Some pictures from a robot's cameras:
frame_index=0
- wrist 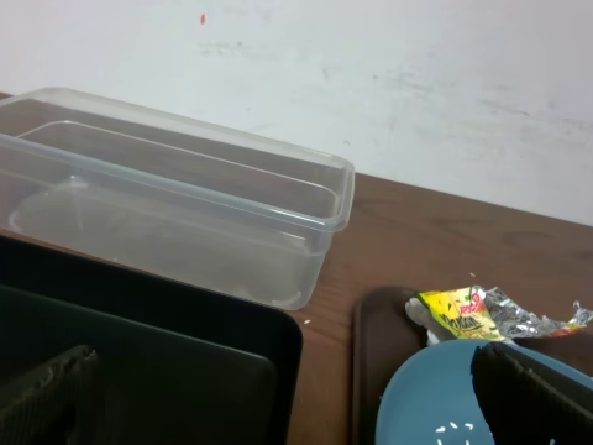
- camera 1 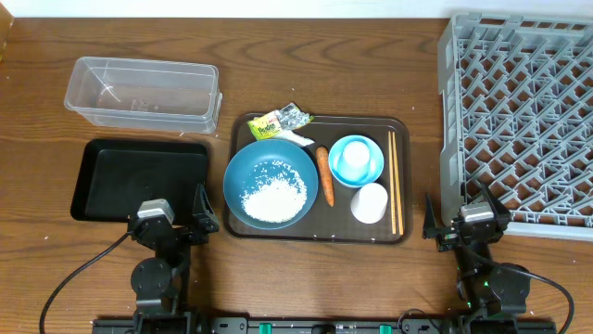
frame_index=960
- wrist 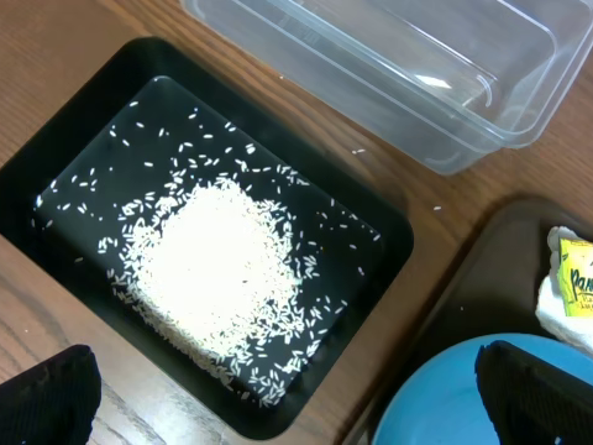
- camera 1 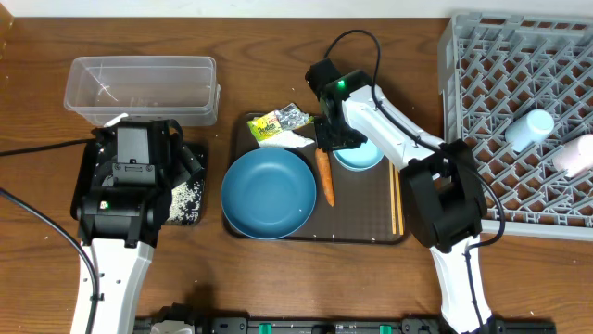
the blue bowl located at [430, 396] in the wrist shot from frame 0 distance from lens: 0.250 m
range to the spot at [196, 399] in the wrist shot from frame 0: 0.253 m
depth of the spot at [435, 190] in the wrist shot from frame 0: 0.621 m
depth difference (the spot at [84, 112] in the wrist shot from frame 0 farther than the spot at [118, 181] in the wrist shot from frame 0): 0.105 m
